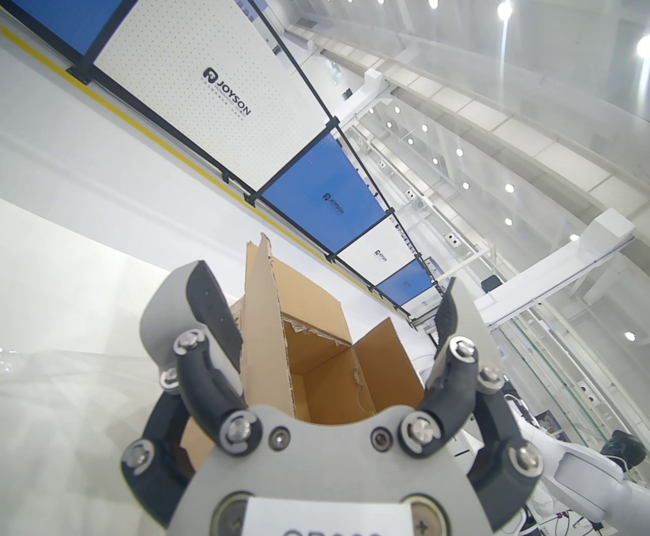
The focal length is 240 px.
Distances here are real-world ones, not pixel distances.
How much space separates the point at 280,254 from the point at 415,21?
8658mm

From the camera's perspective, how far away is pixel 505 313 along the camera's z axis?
5.874 metres

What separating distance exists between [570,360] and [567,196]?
4.666 m

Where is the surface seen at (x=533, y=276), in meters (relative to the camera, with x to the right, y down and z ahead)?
(4.947, 0.213, 5.755)

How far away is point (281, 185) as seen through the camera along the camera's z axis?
7.980ft

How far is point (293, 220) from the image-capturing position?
2.799m

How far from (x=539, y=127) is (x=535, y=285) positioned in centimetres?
419.6

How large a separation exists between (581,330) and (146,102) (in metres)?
10.273

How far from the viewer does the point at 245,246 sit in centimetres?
188.0

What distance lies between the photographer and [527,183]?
6703 mm

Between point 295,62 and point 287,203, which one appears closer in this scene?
point 295,62

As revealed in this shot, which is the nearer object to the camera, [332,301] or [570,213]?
[332,301]

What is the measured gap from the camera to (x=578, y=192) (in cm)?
543.1

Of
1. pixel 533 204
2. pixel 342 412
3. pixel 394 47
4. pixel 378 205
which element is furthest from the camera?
pixel 394 47

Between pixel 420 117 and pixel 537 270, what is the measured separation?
248.75 inches

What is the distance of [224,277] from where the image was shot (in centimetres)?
148.8

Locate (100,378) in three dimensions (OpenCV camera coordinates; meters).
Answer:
(-0.288, 0.137, 0.282)

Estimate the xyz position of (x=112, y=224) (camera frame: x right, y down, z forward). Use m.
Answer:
(-1.007, -0.203, 1.066)

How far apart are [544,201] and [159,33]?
8630 millimetres

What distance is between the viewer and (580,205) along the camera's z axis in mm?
5720

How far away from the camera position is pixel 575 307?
670.9cm

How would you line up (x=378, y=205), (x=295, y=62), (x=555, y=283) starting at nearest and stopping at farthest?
1. (x=295, y=62)
2. (x=378, y=205)
3. (x=555, y=283)

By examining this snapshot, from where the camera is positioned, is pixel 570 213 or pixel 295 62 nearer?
pixel 295 62
